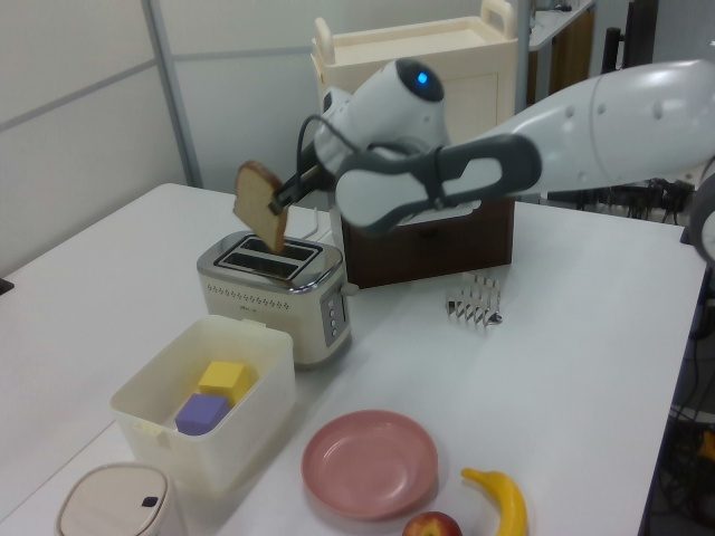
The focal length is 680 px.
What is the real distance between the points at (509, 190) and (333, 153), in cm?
28.8
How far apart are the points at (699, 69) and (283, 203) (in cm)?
56.0
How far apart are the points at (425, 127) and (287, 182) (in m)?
0.27
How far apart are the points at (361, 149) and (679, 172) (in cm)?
38.3
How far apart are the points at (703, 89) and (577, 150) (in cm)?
11.8
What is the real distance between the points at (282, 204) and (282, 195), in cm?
1.3
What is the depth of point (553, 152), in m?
0.67
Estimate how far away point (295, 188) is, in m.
0.98
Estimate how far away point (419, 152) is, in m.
0.81
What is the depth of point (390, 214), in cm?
77.2
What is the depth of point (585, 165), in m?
0.66
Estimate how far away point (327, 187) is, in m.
0.96
